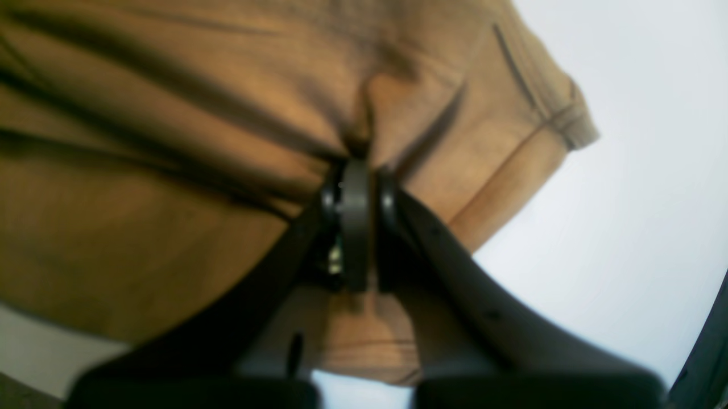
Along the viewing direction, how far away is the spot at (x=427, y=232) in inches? 3.1 inches.
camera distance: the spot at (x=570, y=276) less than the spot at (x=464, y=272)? Nope.
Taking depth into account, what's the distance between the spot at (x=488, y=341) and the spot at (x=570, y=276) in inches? 5.9 inches.
